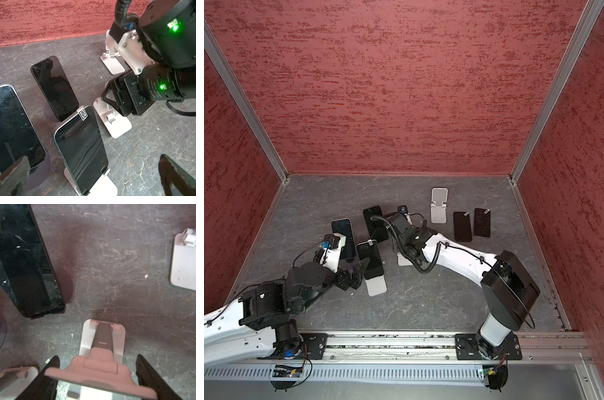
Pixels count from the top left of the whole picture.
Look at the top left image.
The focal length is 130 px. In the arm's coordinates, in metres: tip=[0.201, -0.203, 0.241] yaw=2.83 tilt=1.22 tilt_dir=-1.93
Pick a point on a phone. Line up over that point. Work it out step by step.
Phone: at (80, 143)
Where the gripper would land: (78, 194)
Error right in the image: about -0.006 m
Error up in the image: about 0.052 m
Image right, in the arm's axes = (cos(yaw), sin(yaw)) = (cos(2.83), sin(2.83)) = (-0.952, 0.307)
Image up, in the arm's axes = (-sin(yaw), cos(yaw)) = (-0.307, -0.952)
Move = error right * image right + error up * image up = -0.006 * (-0.952, 0.307) + 0.052 * (-0.307, -0.952) = (-0.010, -0.051) m
New position = tip + move = (0.201, -0.203) + (-0.010, -0.051) = (0.191, -0.254) m
Distance to move = sqrt((-0.010)^2 + (-0.051)^2) = 0.052 m
Lined up already (within 0.02 m)? 0.052 >= 0.02, so no
